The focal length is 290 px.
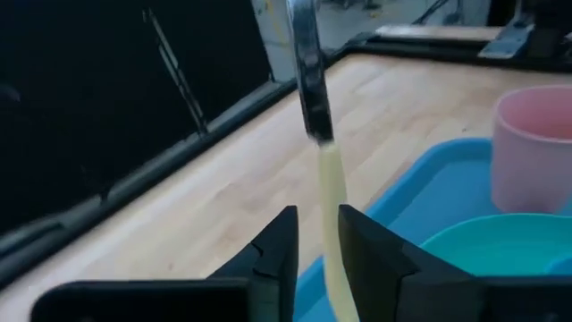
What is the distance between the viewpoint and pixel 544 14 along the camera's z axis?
0.438m

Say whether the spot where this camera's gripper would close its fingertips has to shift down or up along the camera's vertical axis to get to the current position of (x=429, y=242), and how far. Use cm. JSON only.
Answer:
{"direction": "down", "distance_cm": 4.8}

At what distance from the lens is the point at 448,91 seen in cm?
47.9

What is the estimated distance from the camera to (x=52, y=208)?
2.027 m

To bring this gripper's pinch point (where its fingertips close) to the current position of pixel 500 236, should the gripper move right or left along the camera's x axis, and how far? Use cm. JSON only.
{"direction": "right", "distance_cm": 17.1}

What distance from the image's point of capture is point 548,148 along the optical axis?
20.7 cm

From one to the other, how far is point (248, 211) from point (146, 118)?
2.110m

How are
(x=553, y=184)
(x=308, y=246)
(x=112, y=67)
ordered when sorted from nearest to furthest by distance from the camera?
(x=553, y=184) → (x=308, y=246) → (x=112, y=67)

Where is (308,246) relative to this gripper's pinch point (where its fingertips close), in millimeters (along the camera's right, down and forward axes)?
(13, 71, 209)

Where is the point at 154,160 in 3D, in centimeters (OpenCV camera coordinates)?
(-108.5, -3.3, 233.7)

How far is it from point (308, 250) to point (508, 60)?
46.5 centimetres

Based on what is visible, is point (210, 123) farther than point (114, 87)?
Yes

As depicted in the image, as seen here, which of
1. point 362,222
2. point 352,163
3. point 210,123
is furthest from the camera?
point 210,123

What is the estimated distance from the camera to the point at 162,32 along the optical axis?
2037 millimetres

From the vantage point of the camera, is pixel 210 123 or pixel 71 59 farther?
pixel 210 123

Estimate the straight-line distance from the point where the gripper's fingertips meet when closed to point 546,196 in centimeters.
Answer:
24.6

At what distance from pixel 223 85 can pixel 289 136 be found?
7.137ft

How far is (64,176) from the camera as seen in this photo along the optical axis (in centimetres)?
199.6

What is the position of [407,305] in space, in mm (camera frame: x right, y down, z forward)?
(23, 27, 56)

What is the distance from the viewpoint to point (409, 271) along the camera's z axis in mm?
60

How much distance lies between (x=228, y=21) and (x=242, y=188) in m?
2.293

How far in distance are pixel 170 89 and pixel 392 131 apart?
213.8 cm

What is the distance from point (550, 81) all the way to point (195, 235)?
56.2 cm

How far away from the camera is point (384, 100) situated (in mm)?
508

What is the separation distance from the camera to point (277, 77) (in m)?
2.967

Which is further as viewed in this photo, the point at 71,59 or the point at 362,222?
the point at 71,59

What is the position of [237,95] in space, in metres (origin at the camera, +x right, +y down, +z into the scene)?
(-0.462, -0.629, 2.628)
